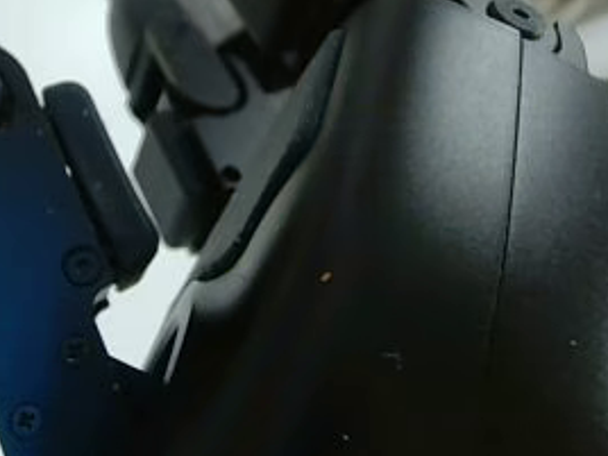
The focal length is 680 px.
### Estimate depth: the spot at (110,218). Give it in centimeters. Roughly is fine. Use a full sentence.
The spot at (110,218) is at a depth of 8 cm.

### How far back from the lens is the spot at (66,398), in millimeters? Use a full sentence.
From the viewpoint of this photo, the spot at (66,398) is 69 mm away.

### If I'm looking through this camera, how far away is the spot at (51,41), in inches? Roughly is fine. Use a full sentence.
The depth of the spot at (51,41) is 18 in.

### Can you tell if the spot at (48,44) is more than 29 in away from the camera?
no

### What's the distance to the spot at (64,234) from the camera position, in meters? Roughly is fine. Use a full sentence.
The camera is separated from the spot at (64,234) by 0.07 m.

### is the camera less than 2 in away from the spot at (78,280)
no

